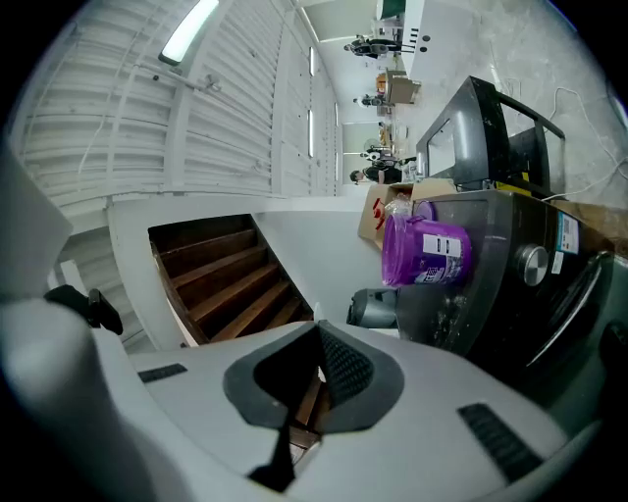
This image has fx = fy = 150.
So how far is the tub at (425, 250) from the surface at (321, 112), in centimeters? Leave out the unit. 528.3
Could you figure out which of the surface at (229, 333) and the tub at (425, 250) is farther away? surface at (229, 333)
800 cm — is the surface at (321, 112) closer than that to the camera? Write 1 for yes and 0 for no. 1
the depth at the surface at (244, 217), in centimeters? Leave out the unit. 180.7
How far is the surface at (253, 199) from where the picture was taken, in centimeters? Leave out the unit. 172.0
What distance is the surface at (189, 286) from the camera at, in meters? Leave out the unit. 0.918
